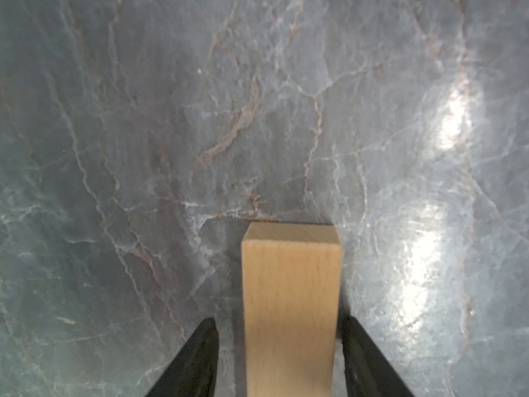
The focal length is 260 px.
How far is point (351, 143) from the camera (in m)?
0.081
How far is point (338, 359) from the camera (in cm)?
10.3
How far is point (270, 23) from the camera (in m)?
0.073
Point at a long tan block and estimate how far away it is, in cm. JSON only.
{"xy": [291, 255], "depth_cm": 7.6}
